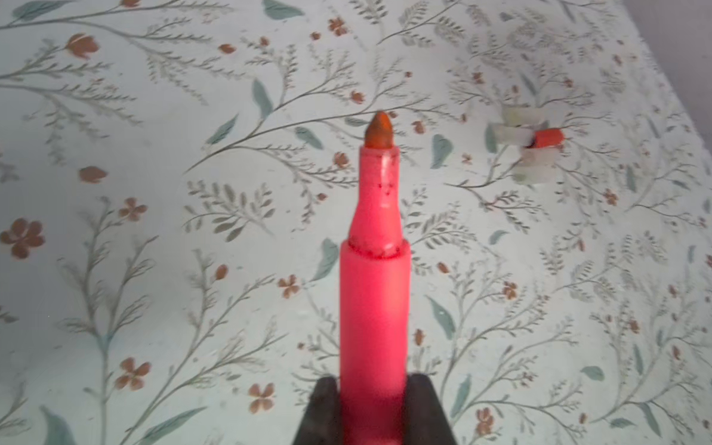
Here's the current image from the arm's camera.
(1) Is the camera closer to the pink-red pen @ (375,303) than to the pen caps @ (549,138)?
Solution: yes
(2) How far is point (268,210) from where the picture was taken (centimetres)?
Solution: ~25.2 centimetres
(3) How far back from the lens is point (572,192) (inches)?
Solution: ~14.8 inches
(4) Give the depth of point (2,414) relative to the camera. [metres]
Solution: ~0.186 metres
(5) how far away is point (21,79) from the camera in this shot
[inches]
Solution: ~8.4 inches
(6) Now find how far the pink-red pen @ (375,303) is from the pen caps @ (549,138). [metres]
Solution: ~0.342 metres
